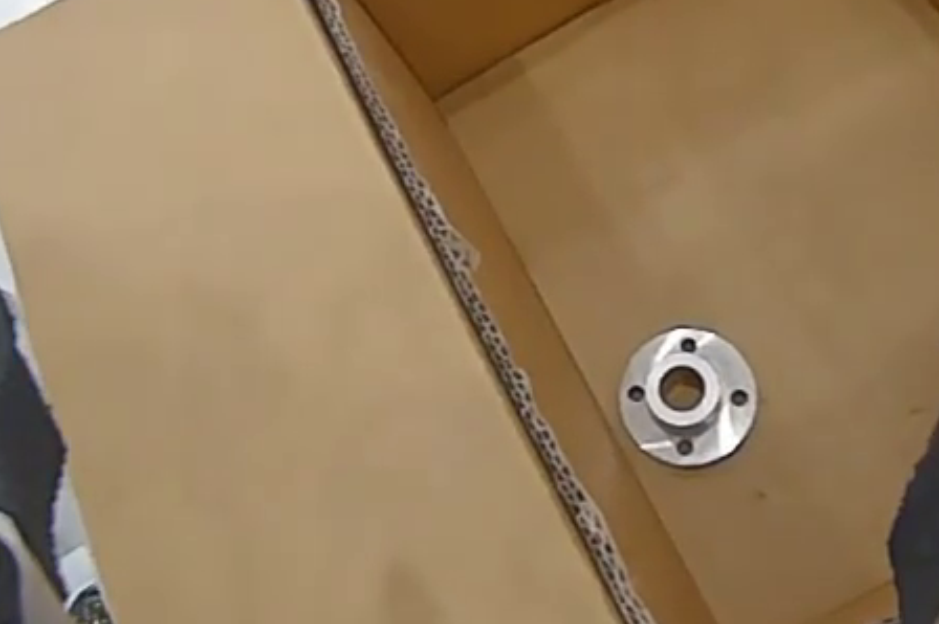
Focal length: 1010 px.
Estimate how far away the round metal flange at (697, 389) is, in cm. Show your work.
Real size ≈ 5.5 cm
Opposite edges: (640, 447), (736, 350)
Apparent size = √((736 − 640)² + (447 − 350)²) = 136 px
Depth = focal length × real size / apparent size = 1010 × 5.5 / 136 = 40.8 cm
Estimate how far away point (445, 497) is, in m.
0.27
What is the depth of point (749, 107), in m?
0.45
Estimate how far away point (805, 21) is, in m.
0.45
